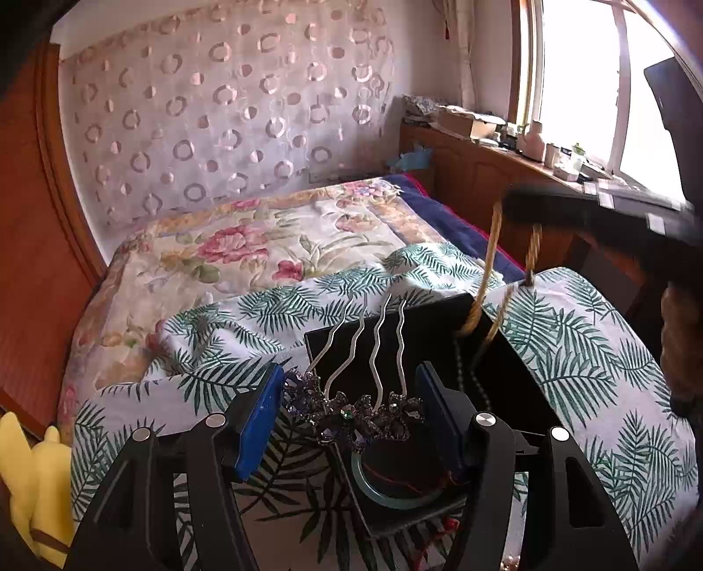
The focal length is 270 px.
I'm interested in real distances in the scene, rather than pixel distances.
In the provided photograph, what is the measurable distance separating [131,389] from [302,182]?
6.262 ft

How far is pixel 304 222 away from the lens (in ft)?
3.242

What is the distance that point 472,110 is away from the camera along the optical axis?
1.478 meters

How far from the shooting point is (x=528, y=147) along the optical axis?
44.16 inches

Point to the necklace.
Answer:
(485, 281)

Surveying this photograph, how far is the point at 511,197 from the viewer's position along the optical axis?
0.098 m

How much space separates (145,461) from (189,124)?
6.263 feet

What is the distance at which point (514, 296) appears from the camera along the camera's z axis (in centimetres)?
27.4

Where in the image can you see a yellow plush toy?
(34,483)

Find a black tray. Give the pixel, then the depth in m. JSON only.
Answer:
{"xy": [505, 377], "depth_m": 0.162}

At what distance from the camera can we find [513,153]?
3.911ft

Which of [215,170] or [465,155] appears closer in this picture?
[465,155]

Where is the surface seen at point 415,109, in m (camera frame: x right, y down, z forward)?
(0.481, -1.416, 1.616)

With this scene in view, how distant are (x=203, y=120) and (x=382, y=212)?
4.394 ft

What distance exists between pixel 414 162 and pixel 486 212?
57.2 cm

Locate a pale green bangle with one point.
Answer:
(390, 491)

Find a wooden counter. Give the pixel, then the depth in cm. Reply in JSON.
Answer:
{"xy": [483, 167], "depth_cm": 127.7}

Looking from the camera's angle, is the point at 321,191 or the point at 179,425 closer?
the point at 179,425

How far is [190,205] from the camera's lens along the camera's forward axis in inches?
62.00

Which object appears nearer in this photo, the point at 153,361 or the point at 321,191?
the point at 153,361

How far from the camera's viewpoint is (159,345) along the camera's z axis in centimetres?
50.1

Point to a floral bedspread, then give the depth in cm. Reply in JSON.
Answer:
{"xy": [246, 245], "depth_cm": 87.2}

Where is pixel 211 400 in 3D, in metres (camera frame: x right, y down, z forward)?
(-0.114, 0.083, 0.189)
